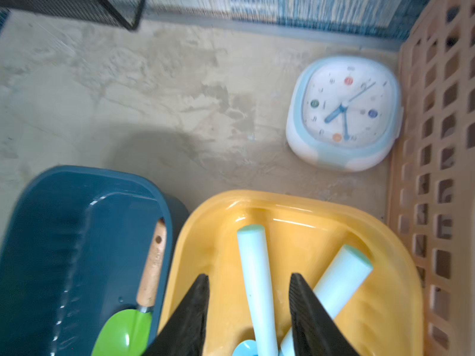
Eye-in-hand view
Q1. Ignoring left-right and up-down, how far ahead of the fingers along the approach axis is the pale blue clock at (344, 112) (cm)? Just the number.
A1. 12.8

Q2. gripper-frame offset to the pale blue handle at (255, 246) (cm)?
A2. right 0.5; down 3.9; forward 6.6

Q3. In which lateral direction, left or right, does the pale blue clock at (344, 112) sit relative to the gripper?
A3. right

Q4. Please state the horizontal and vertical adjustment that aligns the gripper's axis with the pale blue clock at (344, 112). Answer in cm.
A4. right 8.7; up 5.5

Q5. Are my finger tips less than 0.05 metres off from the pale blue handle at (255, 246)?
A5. no

